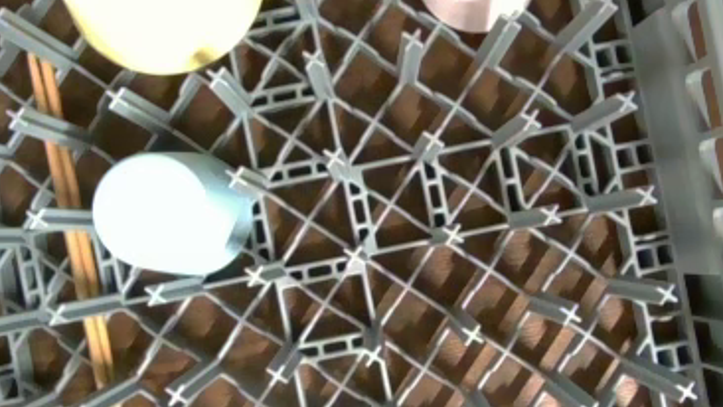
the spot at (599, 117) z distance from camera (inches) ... 16.0
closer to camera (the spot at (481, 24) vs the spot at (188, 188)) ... spot at (188, 188)
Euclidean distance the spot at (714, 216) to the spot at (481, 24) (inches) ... 7.1
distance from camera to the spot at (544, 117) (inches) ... 16.8
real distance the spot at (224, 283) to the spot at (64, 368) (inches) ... 4.7
